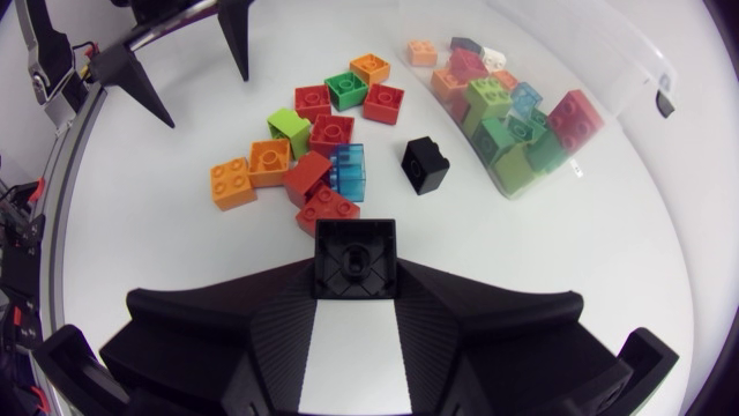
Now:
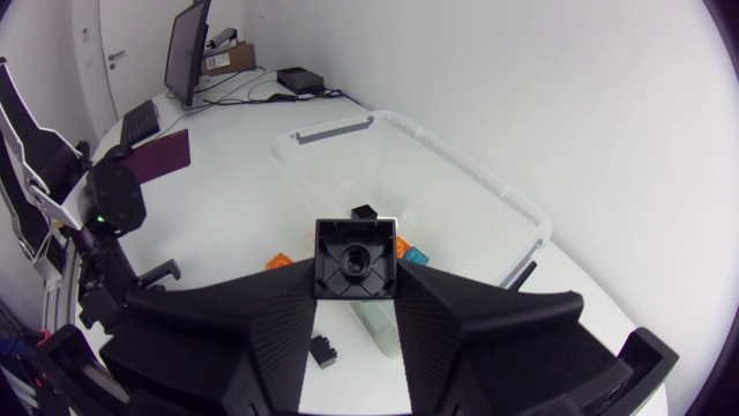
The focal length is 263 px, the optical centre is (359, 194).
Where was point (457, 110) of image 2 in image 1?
out of view
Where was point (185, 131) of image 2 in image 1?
out of view
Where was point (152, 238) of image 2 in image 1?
[198, 56]
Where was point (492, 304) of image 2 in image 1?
on the gripper
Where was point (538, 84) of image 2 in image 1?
out of view
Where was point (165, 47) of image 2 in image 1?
out of view
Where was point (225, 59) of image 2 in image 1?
out of view
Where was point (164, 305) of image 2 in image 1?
on the gripper
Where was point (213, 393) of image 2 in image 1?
on the gripper
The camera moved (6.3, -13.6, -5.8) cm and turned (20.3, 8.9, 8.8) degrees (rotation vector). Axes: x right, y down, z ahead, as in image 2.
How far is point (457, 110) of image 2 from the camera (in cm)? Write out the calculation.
Match in image 1: out of view, so can't triangulate
Estimated depth ≈ 56.3 cm
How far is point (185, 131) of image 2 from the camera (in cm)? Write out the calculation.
Match in image 1: out of view, so can't triangulate
Estimated depth ≈ 68.3 cm
